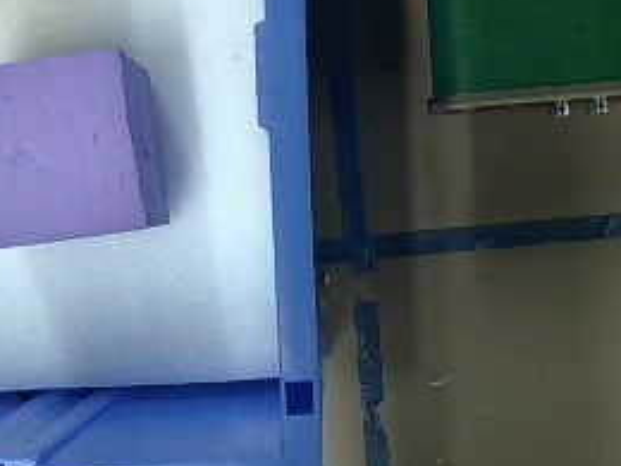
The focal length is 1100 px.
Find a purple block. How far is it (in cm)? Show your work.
Pixel: (53, 135)
Endpoints: (45, 60), (71, 238)
Size in the image = √((71 - 45)² + (238 - 60)²) = 180 px
True size ≈ 5.9 cm
Distance from the camera = focal length · true size / size in the image = 1100 · 5.9 / 180 = 36.1 cm
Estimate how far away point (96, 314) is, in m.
0.433
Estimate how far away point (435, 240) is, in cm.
46.2
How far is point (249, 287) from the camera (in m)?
0.432
